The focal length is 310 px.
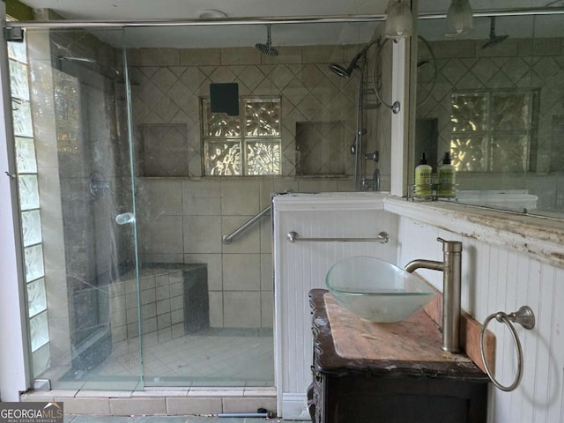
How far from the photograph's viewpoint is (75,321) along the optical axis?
5.79 feet

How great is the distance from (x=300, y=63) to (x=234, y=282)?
5.14ft

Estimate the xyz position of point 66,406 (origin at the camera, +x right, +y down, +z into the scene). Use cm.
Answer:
(-108, 98, 157)

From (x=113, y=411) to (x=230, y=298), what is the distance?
90 centimetres

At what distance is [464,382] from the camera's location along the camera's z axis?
2.25 ft

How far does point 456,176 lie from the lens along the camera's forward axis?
1.09 metres

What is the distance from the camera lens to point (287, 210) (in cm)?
139

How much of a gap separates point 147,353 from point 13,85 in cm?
158

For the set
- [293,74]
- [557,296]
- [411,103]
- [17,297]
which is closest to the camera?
[557,296]

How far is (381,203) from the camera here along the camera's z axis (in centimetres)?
139

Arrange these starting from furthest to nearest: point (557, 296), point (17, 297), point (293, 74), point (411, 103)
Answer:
1. point (293, 74)
2. point (17, 297)
3. point (411, 103)
4. point (557, 296)

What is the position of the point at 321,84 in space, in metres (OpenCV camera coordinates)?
(0.26, -0.85, 2.09)

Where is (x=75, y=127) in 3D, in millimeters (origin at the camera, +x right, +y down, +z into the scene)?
(-1182, -481, 1784)

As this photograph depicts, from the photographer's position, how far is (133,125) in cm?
207

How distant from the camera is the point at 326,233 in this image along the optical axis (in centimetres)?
142

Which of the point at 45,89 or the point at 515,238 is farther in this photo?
the point at 45,89

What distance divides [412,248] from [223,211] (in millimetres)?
1392

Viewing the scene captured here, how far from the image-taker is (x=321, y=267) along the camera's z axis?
142cm

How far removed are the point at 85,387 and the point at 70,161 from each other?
4.00 feet

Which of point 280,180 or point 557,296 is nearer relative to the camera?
point 557,296

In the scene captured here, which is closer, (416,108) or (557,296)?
(557,296)

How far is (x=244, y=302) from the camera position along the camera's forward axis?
7.22 feet

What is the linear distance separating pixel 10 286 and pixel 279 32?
1.98 m
